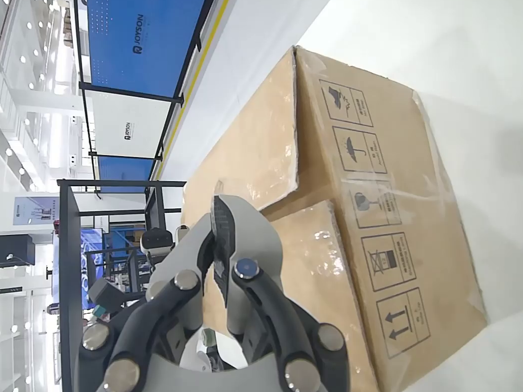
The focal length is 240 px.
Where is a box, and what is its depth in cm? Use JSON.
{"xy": [330, 146], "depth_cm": 15.9}
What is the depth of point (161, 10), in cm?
197.0
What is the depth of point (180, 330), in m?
0.081
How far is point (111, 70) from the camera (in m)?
2.389
